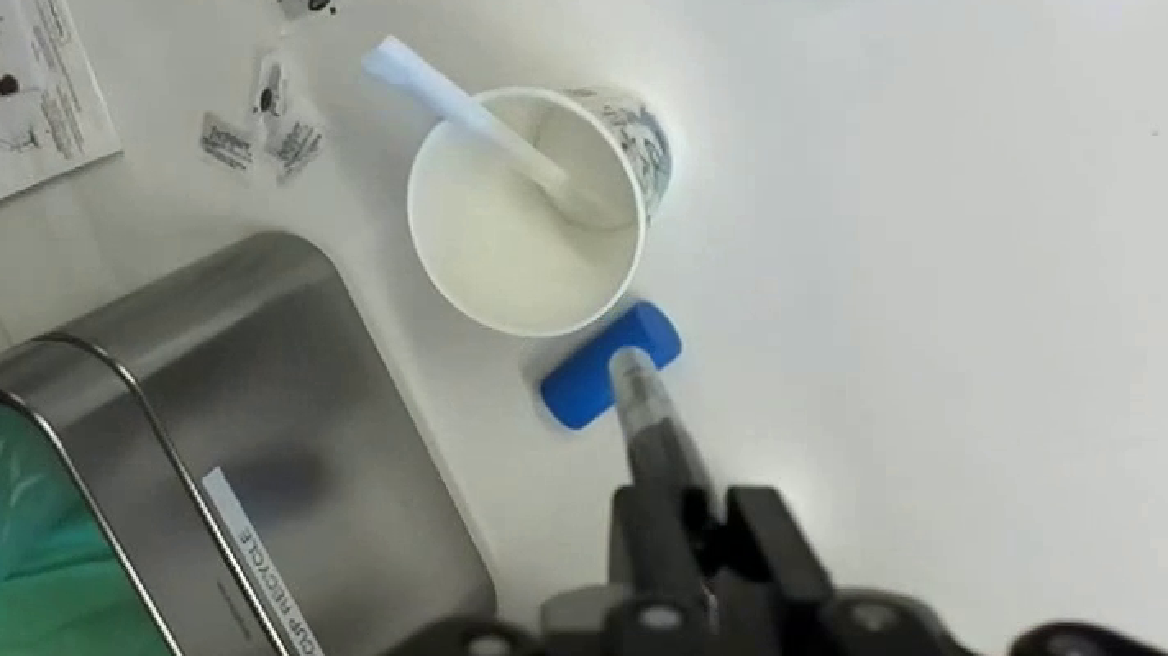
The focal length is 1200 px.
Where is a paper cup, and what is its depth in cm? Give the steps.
Position in the image: (535, 271)
Edge pixels: (538, 88), (542, 336)
Span in the image = sqrt((542 - 538)**2 + (336 - 88)**2) = 248 px
Physical span ~ 9.2 cm
Depth = focal length * physical span / span in the image = 1200 * 9.2 / 248 = 44.5 cm
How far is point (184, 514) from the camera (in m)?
0.449
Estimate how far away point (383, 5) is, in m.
0.531
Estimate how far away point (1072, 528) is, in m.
0.508
